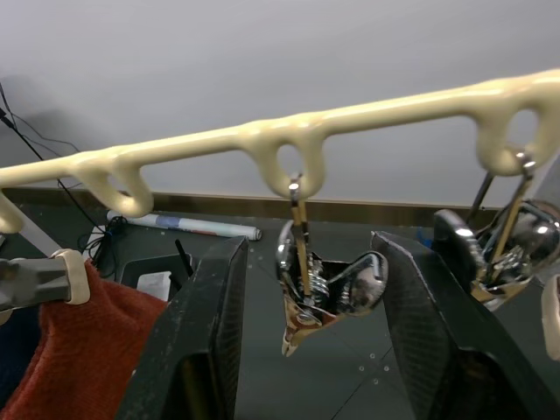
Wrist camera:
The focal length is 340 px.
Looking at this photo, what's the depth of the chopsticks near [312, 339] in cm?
not in frame
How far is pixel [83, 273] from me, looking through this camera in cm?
roughly 14.5 cm
